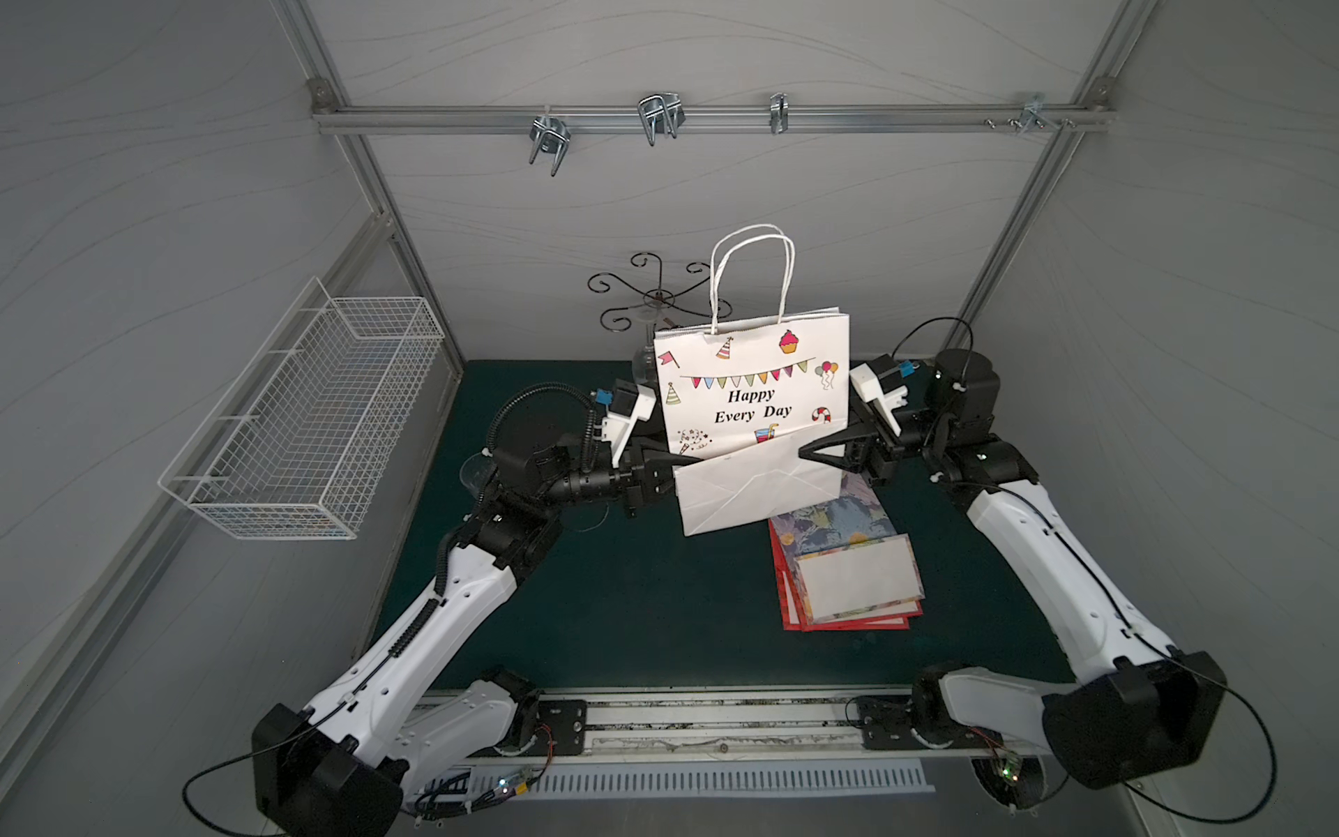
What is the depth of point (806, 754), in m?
0.733
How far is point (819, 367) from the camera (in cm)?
55.3
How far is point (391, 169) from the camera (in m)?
0.905
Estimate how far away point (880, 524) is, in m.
0.928
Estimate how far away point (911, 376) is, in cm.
55.1
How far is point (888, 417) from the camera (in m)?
0.566
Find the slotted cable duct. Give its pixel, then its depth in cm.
(487, 780), 71.1 cm
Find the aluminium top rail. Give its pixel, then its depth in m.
(673, 121), 0.743 m
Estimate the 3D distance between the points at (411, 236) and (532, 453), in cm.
73.4
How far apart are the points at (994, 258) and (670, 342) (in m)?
0.847
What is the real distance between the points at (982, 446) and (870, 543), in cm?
36.1
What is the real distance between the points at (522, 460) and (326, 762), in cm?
26.4
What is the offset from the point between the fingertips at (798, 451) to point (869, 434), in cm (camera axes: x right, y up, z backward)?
7.8, 2.1, 1.7
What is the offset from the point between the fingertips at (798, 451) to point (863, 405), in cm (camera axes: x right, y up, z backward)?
8.0, 5.5, -0.7
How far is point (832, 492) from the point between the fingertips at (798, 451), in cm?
10.0
